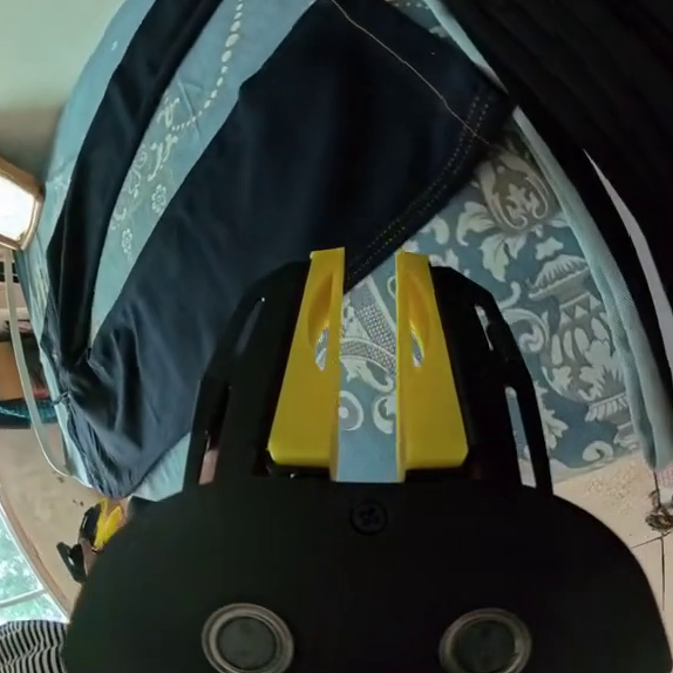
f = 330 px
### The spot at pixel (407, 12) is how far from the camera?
around 0.183 m

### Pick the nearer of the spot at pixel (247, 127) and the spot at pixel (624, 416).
the spot at pixel (624, 416)

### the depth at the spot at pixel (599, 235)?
around 0.125 m

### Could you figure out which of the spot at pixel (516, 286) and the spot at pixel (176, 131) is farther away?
the spot at pixel (176, 131)

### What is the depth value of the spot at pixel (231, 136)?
around 0.300 m

